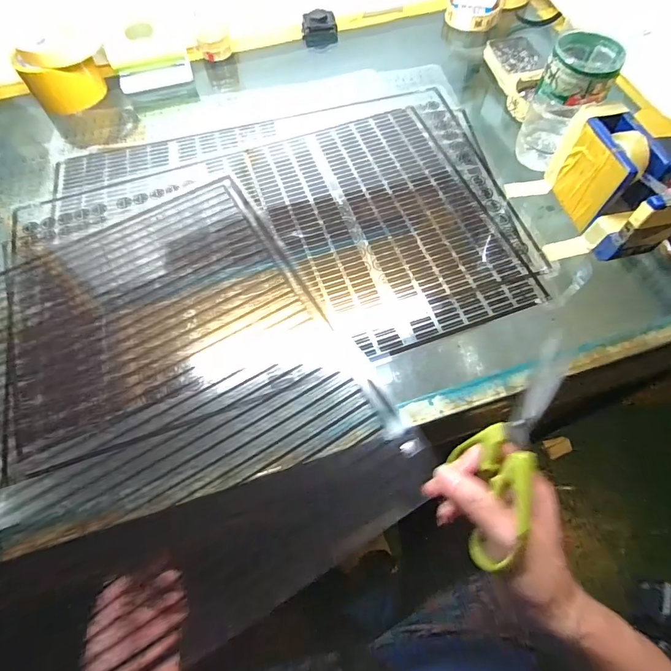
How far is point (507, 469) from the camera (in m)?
0.258
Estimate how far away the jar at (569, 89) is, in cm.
40.8
